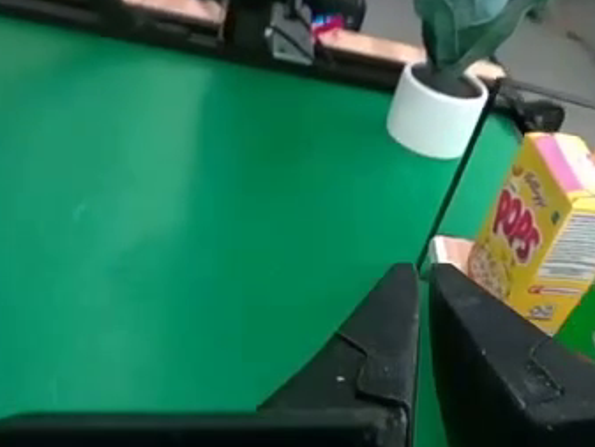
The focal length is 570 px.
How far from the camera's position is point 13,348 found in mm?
358

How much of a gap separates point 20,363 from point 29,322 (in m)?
0.03

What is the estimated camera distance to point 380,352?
71 millimetres

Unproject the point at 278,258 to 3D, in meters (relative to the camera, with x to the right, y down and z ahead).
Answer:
(-0.013, 0.027, 0.456)

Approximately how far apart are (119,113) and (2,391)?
12.15 inches

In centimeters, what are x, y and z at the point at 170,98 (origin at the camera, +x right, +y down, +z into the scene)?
(-12.9, -13.1, 61.8)

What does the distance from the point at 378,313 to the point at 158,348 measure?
31.4 centimetres

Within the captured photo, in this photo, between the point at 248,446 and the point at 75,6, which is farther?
the point at 75,6

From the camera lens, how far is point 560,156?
1.036 feet

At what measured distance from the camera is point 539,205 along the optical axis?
12.67 inches

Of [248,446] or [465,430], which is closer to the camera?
[248,446]

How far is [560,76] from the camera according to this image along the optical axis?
11.701 ft

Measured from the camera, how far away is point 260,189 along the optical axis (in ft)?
1.71

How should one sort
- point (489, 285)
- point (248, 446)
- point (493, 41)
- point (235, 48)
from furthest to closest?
point (235, 48), point (493, 41), point (489, 285), point (248, 446)

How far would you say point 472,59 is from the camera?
1.946 ft

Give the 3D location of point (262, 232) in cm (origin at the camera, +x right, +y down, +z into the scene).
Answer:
(-2.7, 0.7, 47.7)

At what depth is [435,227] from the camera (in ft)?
1.70

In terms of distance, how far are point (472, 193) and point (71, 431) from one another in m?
0.59

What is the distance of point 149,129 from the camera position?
22.22 inches

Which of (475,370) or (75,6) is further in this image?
(75,6)

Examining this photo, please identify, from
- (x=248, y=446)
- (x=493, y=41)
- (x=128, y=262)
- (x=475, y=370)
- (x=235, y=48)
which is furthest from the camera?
(x=235, y=48)

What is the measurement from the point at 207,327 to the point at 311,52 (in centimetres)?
44.7

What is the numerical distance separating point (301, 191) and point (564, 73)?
369.0 cm
